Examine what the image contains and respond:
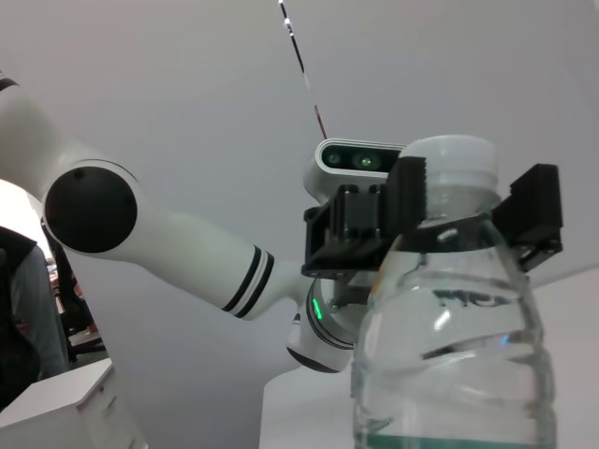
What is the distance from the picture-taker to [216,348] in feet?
2.70

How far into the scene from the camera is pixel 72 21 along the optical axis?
29.51 inches

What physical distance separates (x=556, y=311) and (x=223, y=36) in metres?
0.56

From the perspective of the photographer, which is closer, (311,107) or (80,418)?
(311,107)

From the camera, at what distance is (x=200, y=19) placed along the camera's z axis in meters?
0.75

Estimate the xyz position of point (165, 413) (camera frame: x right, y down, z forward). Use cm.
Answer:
(-20.7, 27.8, 84.2)

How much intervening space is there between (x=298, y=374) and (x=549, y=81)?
1.744ft

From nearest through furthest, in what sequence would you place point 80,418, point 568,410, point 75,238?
point 75,238, point 568,410, point 80,418

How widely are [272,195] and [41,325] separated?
42.23 inches

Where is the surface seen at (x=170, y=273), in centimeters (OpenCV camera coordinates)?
(-10.7, 3.8, 45.1)

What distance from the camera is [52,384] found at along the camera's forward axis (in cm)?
123.7

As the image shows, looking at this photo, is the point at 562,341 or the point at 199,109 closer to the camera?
the point at 562,341

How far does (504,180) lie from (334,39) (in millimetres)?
307

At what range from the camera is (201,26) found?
756 mm

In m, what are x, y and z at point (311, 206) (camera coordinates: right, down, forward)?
(0.008, -0.028, 0.806)

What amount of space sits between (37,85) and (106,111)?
0.304 feet

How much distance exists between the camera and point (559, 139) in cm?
79.3

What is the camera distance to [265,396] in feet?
2.53

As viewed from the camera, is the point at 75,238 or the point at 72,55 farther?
the point at 72,55

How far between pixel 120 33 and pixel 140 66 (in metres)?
0.05

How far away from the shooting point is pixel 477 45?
764 millimetres

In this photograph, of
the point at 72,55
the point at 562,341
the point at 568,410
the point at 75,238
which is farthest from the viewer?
the point at 72,55

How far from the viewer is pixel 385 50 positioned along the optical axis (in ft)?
2.51
